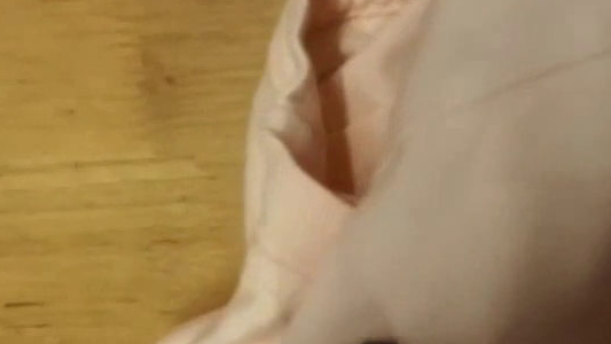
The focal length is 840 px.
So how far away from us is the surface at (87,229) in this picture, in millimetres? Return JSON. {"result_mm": 237}
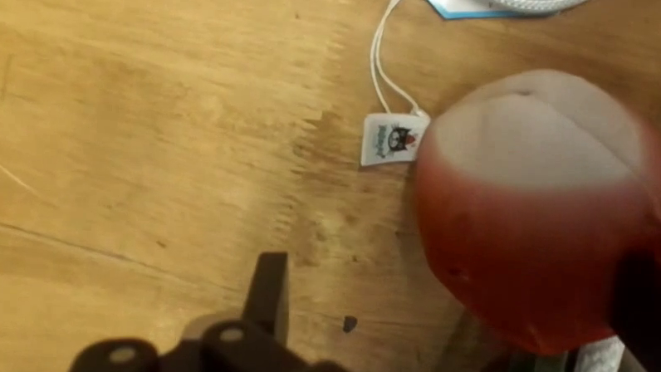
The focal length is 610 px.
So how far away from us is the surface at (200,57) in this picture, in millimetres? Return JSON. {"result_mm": 220}
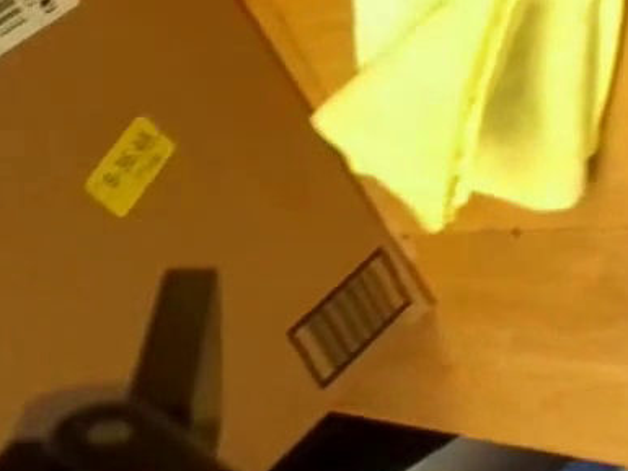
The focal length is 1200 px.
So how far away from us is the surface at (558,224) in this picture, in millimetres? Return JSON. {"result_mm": 563}
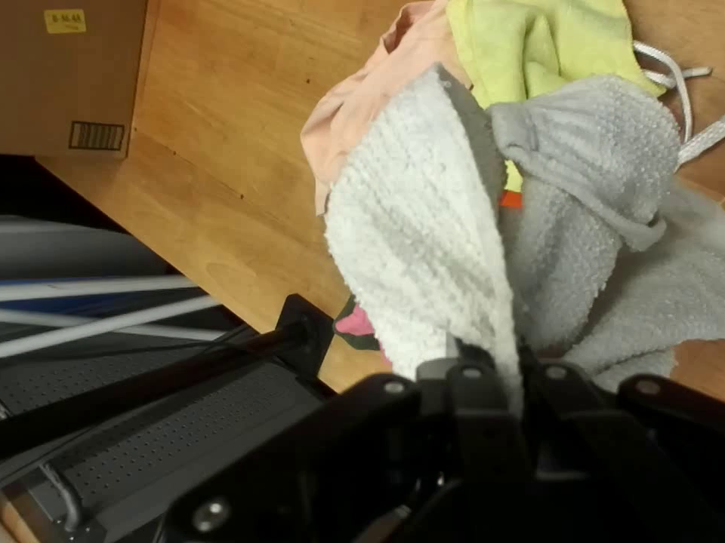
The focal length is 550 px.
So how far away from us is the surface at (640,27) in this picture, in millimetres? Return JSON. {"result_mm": 445}
